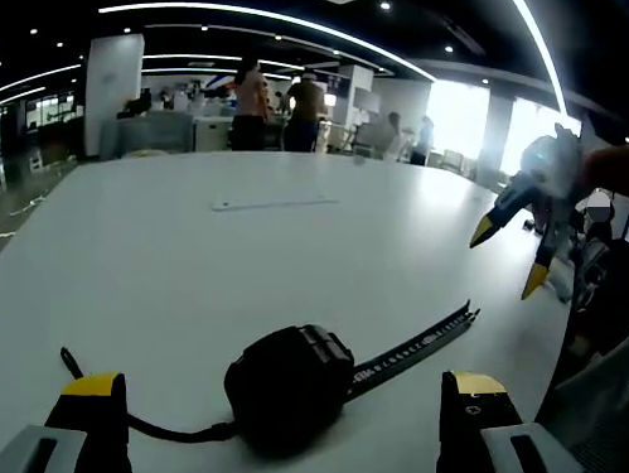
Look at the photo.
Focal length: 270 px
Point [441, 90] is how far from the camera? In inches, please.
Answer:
180.1 inches.
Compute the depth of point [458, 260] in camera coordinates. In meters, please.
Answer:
0.471 meters.
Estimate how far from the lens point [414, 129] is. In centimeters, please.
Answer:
528.9 centimeters.
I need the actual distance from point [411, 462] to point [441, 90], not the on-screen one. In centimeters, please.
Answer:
610.4 centimeters.
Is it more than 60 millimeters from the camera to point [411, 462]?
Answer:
Yes.
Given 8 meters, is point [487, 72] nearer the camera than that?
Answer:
Yes.
